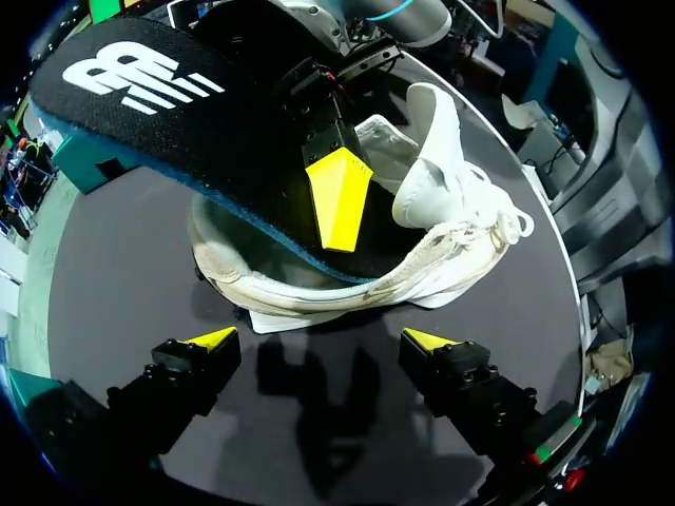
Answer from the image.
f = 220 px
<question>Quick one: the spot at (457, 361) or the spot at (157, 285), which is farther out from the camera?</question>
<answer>the spot at (157, 285)</answer>
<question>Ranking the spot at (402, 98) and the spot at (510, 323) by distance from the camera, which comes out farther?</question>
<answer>the spot at (402, 98)</answer>
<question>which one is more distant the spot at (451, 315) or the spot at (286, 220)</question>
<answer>the spot at (451, 315)</answer>
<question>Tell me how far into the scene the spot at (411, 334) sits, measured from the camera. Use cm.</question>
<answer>~9.4 centimetres</answer>
